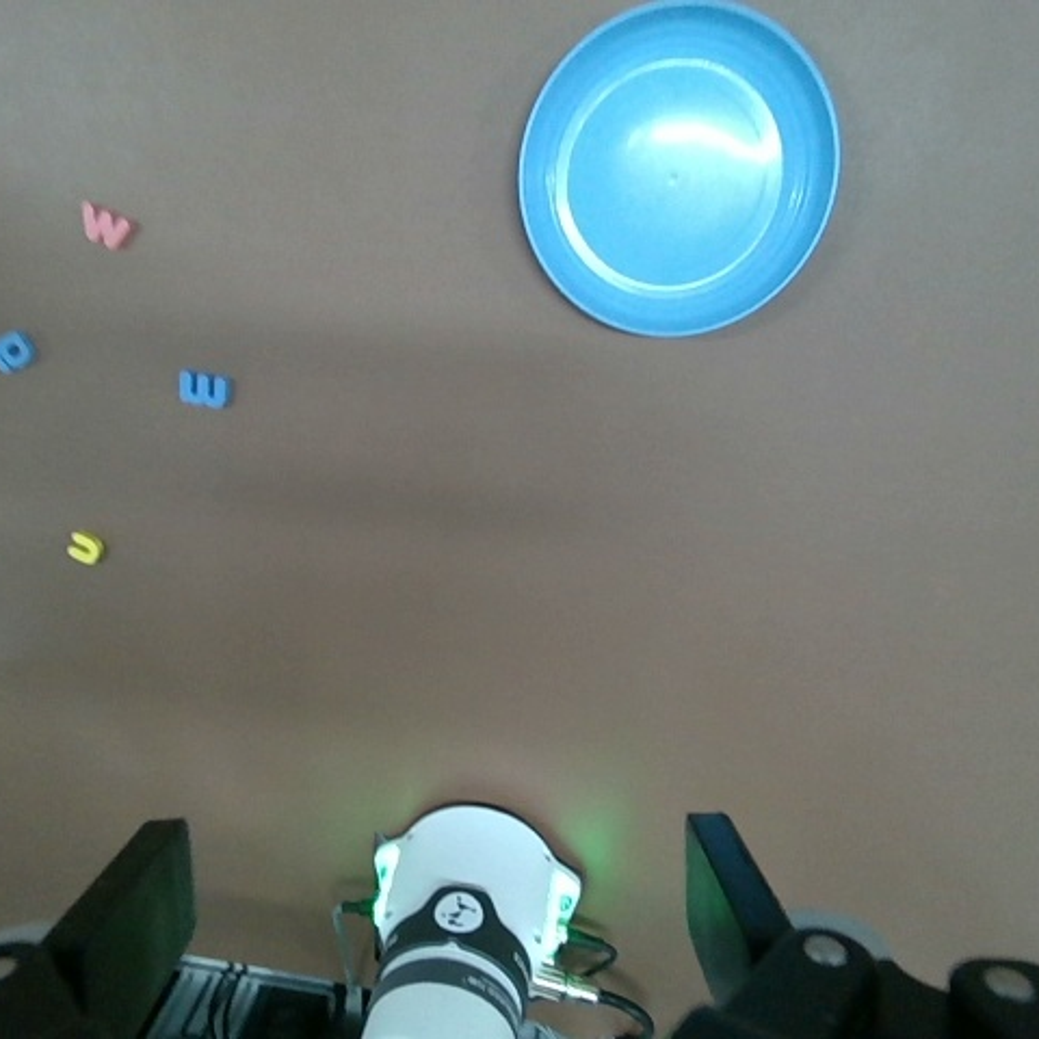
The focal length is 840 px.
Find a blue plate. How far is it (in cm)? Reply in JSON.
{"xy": [680, 135], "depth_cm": 52.8}
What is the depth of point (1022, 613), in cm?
61.2
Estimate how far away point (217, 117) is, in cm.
56.6
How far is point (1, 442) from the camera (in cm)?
67.8
